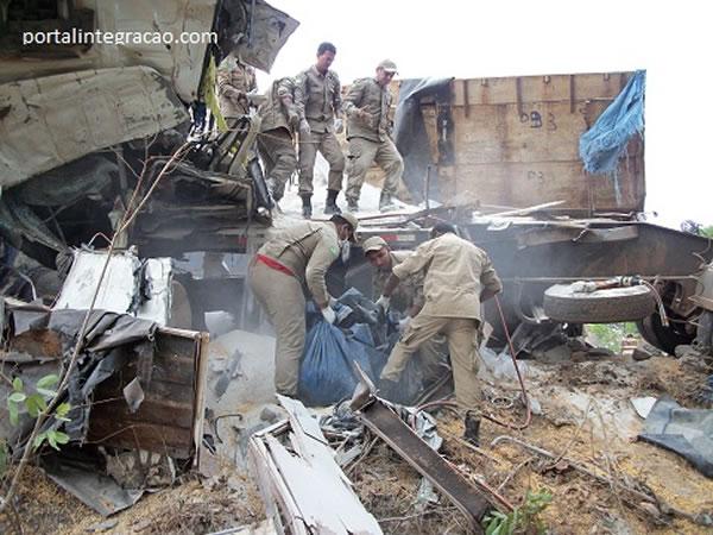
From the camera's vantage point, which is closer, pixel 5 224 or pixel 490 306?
pixel 5 224

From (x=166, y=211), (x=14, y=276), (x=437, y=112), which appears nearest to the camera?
(x=14, y=276)

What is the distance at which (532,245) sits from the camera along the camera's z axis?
6.52 meters

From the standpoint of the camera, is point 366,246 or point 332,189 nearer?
point 366,246

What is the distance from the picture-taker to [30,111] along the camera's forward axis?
17.2ft

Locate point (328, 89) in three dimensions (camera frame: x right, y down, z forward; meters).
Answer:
(-0.34, -2.14, 7.70)

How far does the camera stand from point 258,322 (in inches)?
241

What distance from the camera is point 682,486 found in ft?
12.8

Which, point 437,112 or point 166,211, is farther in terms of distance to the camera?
point 437,112

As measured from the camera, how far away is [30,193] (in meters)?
5.34

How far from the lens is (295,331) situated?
16.3ft

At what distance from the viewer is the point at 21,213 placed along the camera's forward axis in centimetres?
519

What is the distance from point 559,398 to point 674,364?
5.65 feet

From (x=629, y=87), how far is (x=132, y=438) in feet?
26.0

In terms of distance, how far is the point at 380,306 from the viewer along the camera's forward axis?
543 cm

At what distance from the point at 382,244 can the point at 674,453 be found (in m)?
2.64

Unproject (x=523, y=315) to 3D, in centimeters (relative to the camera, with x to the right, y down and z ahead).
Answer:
(171, 49, 656)

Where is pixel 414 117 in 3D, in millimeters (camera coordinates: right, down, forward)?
(842, -2195, 9336)

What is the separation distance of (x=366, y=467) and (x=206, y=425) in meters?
1.10

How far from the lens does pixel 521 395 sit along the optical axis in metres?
5.33

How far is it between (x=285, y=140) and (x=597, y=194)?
4.43m

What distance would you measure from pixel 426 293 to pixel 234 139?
8.88ft

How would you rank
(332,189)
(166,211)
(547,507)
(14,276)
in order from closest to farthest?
(547,507) → (14,276) → (166,211) → (332,189)
